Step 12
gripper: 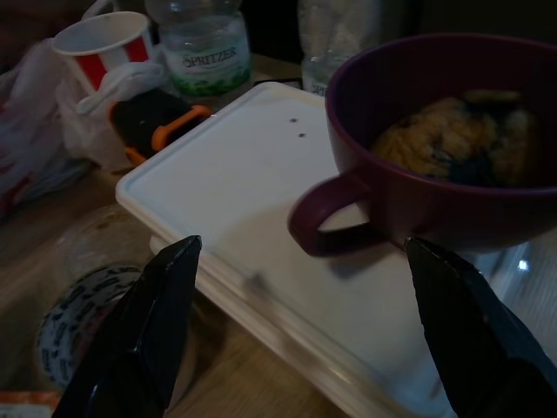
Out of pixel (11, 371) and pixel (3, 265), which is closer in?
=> pixel (11, 371)
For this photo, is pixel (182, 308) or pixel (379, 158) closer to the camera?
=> pixel (182, 308)
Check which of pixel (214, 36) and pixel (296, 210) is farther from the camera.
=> pixel (214, 36)
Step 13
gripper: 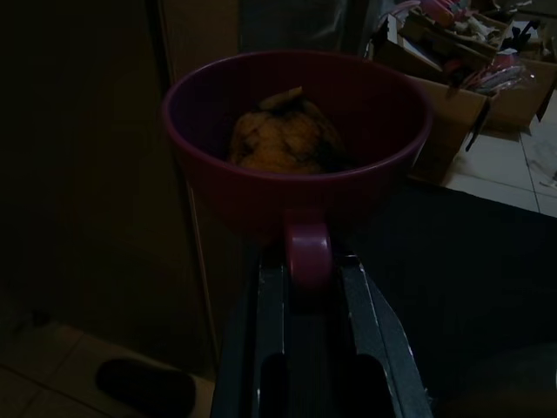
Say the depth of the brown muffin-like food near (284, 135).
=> 14.2 cm
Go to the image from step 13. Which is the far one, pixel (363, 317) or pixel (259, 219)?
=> pixel (259, 219)
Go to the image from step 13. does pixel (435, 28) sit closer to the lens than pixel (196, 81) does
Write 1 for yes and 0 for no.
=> 0
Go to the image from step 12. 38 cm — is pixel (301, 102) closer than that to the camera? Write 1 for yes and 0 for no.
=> 1
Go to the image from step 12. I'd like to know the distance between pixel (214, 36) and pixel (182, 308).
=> 30.0 cm
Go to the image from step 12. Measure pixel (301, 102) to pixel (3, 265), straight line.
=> 28.3 cm
